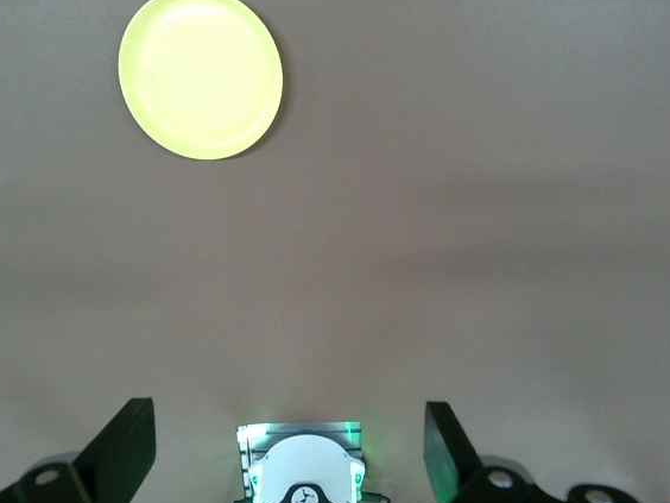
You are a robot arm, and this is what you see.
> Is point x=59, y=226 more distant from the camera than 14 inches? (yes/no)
Yes.
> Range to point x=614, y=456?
It's 772 millimetres away.
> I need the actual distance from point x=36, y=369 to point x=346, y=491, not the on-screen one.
About 493 millimetres.
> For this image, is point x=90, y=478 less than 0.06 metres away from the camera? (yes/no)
No.
